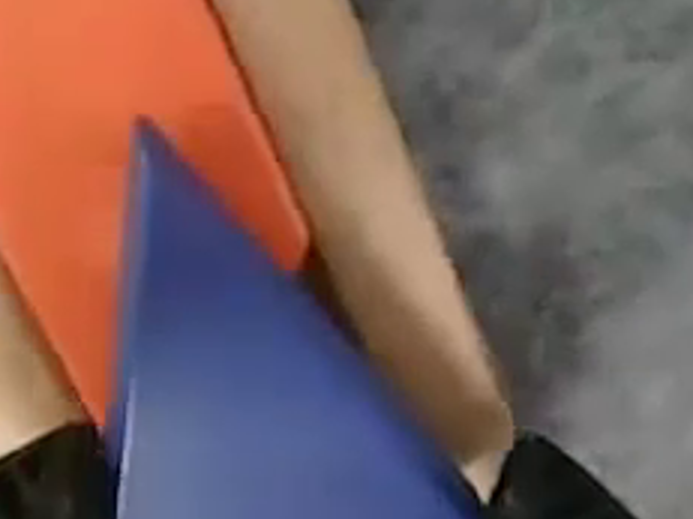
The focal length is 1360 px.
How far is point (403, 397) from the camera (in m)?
0.138
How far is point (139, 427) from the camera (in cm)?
12.1
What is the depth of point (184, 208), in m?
0.122
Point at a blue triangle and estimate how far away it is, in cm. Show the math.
Pixel: (286, 505)
Edges: (112, 460), (471, 494)
Span in the image = sqrt((471 - 112)**2 + (494 - 460)**2) = 361 px
True span ~ 3.3 cm
Depth = focal length * true span / span in the image = 1360 * 3.3 / 361 = 12.4 cm
